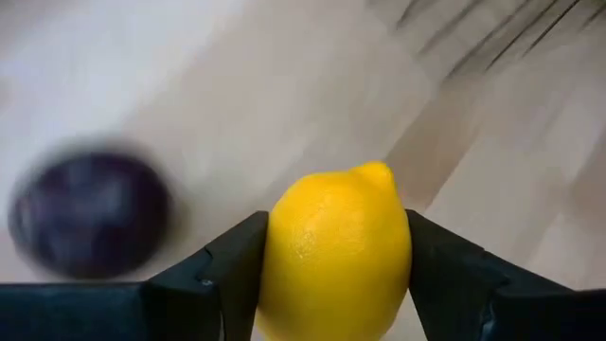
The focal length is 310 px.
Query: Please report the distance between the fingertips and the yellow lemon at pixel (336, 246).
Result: 0.029 m
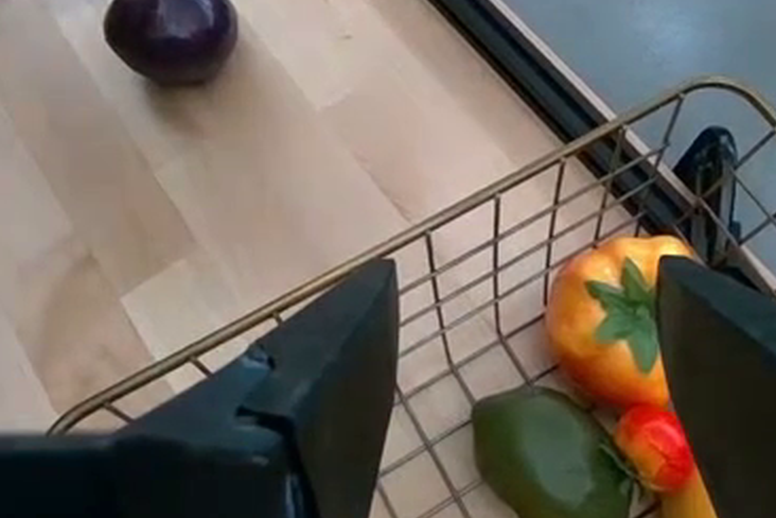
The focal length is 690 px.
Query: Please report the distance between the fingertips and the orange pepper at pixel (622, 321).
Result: 0.200 m
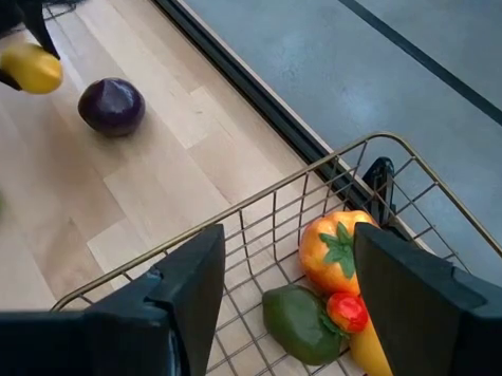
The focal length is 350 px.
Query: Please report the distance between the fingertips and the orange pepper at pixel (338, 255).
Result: 0.199 m
